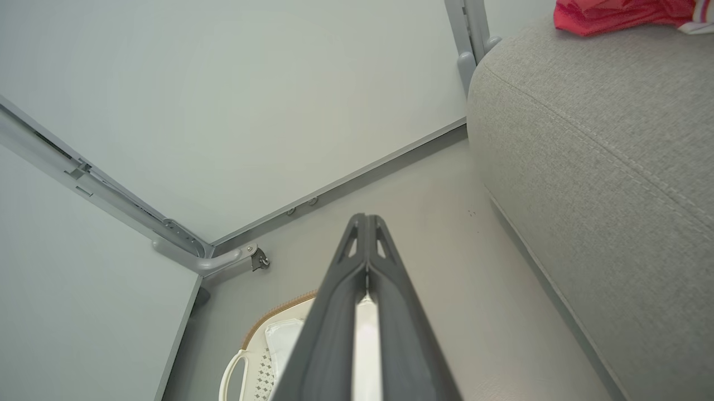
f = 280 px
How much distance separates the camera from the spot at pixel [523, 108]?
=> about 29.5 centimetres
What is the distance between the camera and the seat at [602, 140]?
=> about 21.1 centimetres
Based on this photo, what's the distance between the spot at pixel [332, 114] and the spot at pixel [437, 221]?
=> about 38.2 centimetres
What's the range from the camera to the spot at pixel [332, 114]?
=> about 70.2 centimetres
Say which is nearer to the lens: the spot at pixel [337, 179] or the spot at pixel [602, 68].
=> the spot at pixel [602, 68]
